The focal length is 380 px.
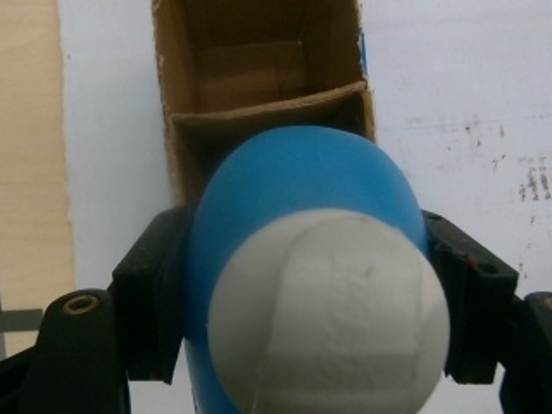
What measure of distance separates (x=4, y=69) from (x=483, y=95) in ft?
1.49

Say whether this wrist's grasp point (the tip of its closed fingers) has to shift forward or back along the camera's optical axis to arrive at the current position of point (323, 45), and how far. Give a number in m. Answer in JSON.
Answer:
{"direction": "forward", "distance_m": 0.141}

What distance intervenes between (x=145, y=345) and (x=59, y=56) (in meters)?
0.37

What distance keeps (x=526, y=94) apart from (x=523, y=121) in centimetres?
2.6

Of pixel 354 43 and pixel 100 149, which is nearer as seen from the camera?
pixel 354 43

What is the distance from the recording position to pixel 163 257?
0.238 ft

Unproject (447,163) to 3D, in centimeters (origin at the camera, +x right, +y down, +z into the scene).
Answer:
(15.8, -4.0, 35.1)

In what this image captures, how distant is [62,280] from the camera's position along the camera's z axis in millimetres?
352

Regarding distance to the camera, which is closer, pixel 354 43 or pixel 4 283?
pixel 354 43

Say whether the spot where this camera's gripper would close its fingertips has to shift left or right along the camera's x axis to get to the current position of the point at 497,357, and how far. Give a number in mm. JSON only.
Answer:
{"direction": "right", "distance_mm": 39}

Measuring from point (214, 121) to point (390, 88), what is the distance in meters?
0.23

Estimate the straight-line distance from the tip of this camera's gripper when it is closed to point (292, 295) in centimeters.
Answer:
5.8

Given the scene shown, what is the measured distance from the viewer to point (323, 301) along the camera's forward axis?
0.06 metres

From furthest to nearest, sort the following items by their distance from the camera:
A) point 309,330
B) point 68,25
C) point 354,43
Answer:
point 68,25, point 354,43, point 309,330

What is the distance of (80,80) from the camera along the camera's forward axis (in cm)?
34.2

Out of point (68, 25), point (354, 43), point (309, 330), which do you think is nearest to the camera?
point (309, 330)

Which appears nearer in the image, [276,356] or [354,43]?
[276,356]

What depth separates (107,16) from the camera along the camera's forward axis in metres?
0.34

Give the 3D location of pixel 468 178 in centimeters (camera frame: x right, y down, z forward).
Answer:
(17.7, -2.6, 35.2)

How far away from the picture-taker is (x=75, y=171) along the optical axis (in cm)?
34.4

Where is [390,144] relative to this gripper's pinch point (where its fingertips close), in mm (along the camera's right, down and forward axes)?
(101, -65, 235)

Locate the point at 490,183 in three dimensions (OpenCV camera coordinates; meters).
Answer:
(0.198, -0.021, 0.353)

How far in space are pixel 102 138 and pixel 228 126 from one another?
20.5 centimetres

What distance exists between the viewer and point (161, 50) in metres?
0.18

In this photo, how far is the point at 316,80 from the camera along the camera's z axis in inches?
11.54

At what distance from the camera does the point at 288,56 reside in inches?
13.18
